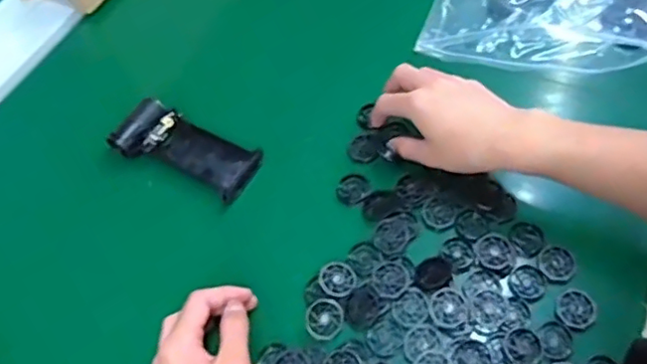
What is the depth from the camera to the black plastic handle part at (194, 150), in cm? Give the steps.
Edges: (124, 120), (248, 183)
Physical span parallel to the image plane ≈ 14.1 cm
Apparent span = √((248 − 124)² + (183 − 120)²) = 139 px
Focal length ≈ 590 px
Distance from the camera = focal length × physical span ÷ apparent span = 590 × 14.1 ÷ 139 = 59.8 cm
